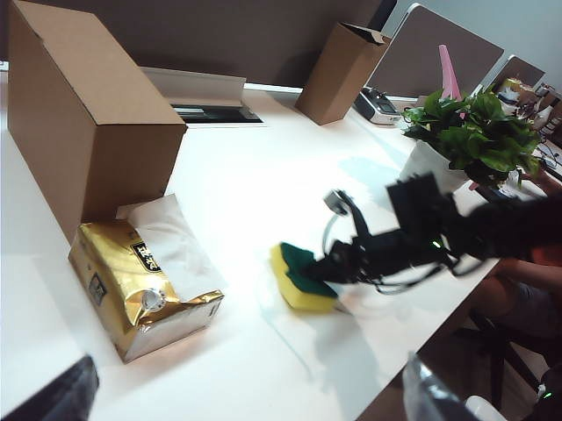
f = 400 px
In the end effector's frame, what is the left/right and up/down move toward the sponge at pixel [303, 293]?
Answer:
It's 2.5 cm right and 27.2 cm down.
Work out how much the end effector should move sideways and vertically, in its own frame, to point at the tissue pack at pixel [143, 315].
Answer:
It's 12.4 cm left and 17.9 cm down.
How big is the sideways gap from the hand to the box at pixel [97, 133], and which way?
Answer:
Probably 16.2 cm left.
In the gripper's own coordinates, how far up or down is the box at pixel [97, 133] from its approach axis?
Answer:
Go 3.1 cm down.
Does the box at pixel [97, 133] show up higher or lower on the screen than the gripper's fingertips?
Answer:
The box at pixel [97, 133] is higher in the 2D image.
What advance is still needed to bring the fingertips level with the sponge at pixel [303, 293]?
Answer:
The sponge at pixel [303, 293]: 34.5 cm.
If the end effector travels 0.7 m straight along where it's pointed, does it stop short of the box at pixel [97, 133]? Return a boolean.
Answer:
False
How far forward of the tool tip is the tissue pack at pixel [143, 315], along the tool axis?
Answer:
20.6 cm in the pointing direction.
